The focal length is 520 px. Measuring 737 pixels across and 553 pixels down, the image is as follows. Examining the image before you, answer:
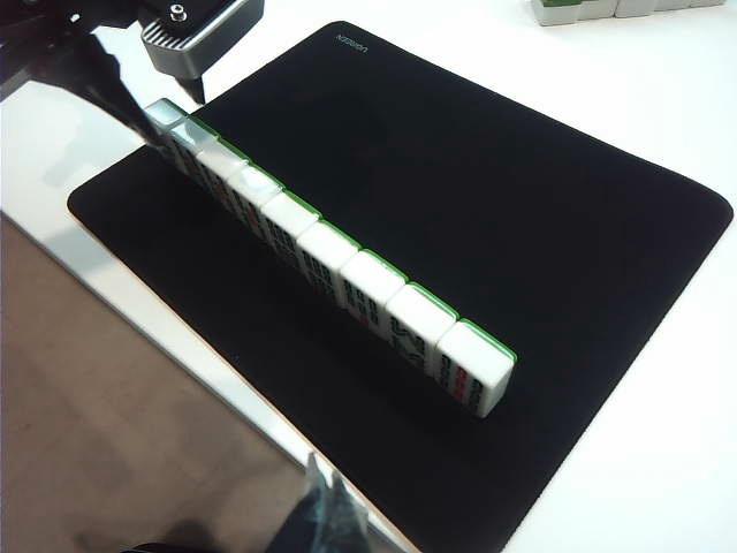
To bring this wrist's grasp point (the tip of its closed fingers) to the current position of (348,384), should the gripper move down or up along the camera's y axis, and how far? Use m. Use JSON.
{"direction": "down", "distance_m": 0.022}

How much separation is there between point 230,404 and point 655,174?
30.9 cm

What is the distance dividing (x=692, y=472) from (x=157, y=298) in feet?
1.015

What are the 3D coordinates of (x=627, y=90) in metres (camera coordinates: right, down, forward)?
(0.195, -0.143, 0.407)

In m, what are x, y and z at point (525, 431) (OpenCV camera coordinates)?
(0.076, 0.079, 0.265)

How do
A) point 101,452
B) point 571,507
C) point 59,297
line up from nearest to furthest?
1. point 571,507
2. point 101,452
3. point 59,297

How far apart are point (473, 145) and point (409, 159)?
0.048 metres

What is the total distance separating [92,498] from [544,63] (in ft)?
3.365

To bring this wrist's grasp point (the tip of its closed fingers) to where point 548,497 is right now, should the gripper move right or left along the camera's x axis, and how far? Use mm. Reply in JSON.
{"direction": "right", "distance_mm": 91}

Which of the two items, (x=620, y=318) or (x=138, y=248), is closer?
(x=620, y=318)

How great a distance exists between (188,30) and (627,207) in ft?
0.903

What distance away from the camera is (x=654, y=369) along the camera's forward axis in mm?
281

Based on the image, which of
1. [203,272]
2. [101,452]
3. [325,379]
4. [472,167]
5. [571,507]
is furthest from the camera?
[101,452]

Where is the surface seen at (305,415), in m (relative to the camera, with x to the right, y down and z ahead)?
(-0.037, 0.074, 0.277)

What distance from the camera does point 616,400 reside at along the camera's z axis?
10.76 inches

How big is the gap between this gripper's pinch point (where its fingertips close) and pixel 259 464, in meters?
0.956

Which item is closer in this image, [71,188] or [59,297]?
[71,188]

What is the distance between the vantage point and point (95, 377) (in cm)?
109.6

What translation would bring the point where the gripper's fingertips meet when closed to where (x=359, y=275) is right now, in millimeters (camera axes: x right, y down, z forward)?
(1, -37, 175)

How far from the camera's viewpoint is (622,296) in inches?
11.94

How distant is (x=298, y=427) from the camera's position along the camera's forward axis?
0.274 metres

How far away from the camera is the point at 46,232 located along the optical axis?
0.367m

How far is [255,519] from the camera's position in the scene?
92.4 cm

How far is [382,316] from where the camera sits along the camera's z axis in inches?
10.65

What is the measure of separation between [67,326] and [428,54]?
1066 millimetres

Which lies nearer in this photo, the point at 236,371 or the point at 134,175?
the point at 236,371

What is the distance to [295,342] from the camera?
0.302 metres
